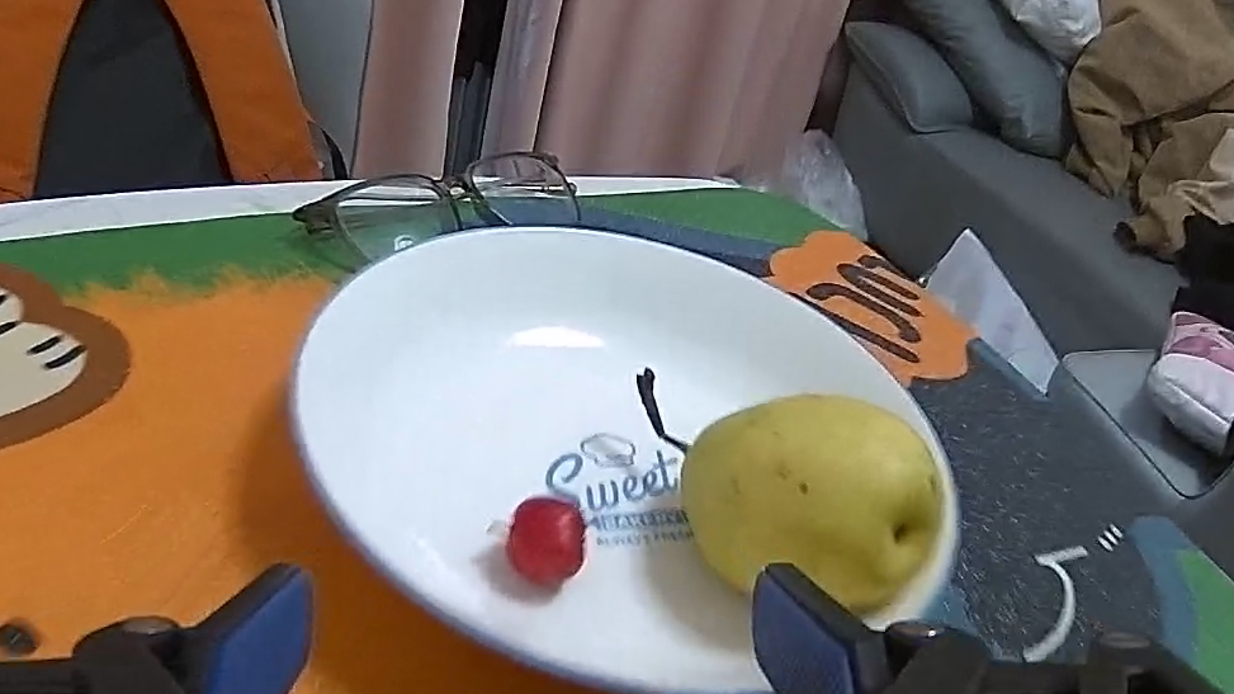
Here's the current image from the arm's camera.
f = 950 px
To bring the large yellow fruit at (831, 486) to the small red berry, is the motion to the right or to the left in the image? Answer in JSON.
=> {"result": "left"}
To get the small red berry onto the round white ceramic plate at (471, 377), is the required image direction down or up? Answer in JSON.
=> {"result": "up"}
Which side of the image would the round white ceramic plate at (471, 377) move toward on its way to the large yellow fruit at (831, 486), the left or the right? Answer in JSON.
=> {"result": "right"}
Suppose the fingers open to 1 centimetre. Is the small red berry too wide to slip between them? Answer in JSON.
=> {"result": true}
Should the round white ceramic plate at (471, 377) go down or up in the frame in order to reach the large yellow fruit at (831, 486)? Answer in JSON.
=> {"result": "down"}
